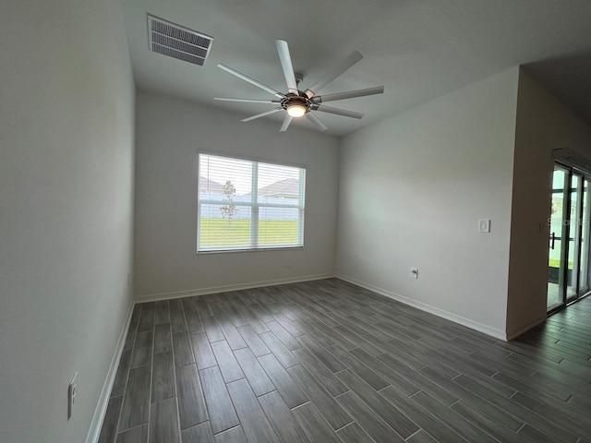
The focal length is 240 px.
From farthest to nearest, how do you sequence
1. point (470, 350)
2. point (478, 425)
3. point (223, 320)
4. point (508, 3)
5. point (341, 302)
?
point (341, 302), point (223, 320), point (470, 350), point (508, 3), point (478, 425)

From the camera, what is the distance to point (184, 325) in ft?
8.68

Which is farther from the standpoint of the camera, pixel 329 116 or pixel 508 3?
pixel 329 116

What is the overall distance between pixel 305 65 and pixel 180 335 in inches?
119

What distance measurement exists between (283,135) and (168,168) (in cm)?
191

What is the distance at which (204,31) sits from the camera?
6.90 ft

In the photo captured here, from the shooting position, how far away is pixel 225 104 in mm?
3496

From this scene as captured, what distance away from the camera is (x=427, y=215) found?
3297 mm

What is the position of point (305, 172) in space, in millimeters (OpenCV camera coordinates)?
(179, -914, 4512)

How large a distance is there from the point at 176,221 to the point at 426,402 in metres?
3.37

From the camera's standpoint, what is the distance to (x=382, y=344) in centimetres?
237

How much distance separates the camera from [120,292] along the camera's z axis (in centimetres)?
221

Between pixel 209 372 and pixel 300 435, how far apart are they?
34.2 inches

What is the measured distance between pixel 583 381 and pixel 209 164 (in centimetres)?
447

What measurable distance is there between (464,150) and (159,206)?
393 centimetres

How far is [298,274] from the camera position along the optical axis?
177 inches

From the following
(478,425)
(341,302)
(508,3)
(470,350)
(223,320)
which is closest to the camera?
(478,425)

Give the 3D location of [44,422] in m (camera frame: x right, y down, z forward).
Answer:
(-0.78, 0.63, 0.76)

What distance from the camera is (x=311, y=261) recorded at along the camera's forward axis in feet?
15.2

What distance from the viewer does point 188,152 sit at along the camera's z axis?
3.49 metres

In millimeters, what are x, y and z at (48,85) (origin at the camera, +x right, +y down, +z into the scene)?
(-776, -428, 767)

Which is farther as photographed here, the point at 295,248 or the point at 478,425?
the point at 295,248

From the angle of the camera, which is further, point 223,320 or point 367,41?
point 223,320
